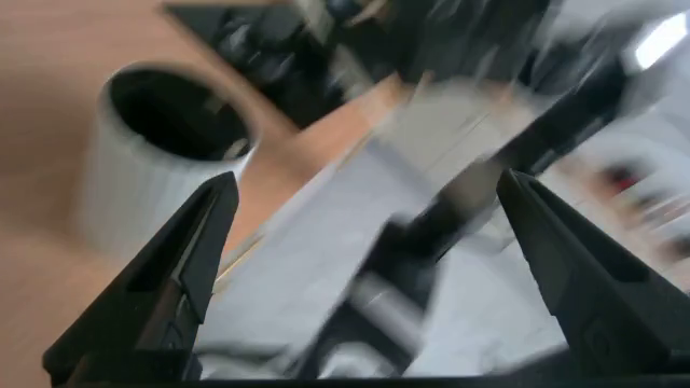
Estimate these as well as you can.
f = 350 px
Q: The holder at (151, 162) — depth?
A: Roughly 28.6 centimeters
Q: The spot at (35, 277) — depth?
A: Roughly 34.2 centimeters
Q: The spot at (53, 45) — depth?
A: Roughly 52.1 centimeters
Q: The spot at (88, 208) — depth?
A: Roughly 36.3 centimeters
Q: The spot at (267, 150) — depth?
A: Roughly 67.6 centimeters
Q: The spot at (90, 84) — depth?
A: Roughly 51.9 centimeters
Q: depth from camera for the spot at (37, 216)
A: Roughly 37.5 centimeters
